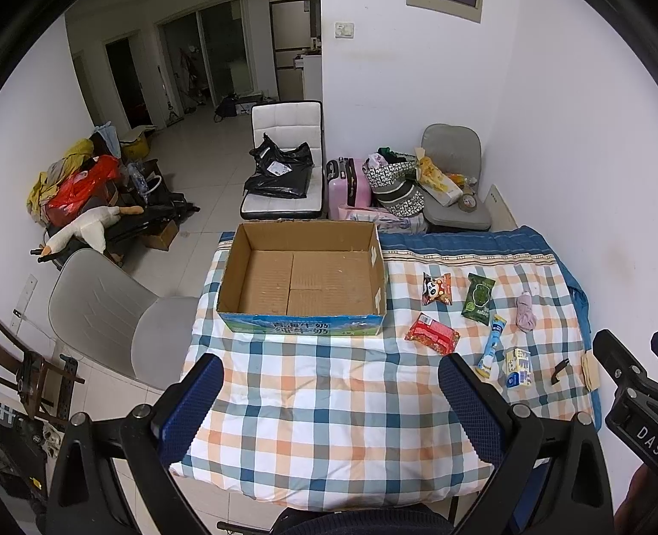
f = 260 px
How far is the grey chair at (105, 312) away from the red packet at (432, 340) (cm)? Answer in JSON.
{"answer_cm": 107.9}
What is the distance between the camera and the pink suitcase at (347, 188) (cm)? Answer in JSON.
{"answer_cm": 130.3}
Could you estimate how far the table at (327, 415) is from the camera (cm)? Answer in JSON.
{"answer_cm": 43.7}
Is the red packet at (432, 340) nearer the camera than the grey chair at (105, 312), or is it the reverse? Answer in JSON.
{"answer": "red packet"}
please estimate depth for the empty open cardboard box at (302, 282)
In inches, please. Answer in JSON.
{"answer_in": 24.9}
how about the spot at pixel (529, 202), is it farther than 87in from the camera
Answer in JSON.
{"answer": false}
